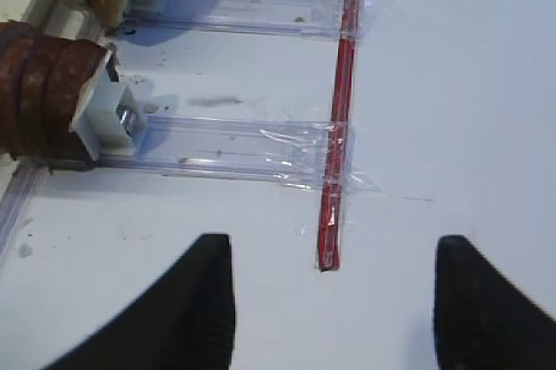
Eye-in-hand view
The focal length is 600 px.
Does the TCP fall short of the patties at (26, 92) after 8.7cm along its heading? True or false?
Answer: true
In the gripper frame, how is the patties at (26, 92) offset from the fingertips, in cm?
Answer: 14.5 to the left, 2.7 down and 16.5 forward
